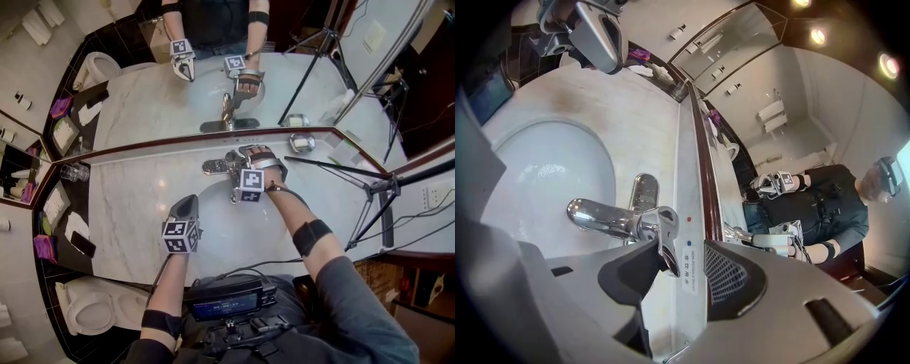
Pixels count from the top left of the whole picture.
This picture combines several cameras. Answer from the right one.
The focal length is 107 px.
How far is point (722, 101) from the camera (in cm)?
106.2
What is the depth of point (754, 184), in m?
0.387
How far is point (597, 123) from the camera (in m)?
0.219
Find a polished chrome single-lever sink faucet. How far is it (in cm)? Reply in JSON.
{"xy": [607, 219], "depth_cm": 11.0}
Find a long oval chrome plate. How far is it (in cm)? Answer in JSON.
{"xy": [643, 195], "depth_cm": 24.3}
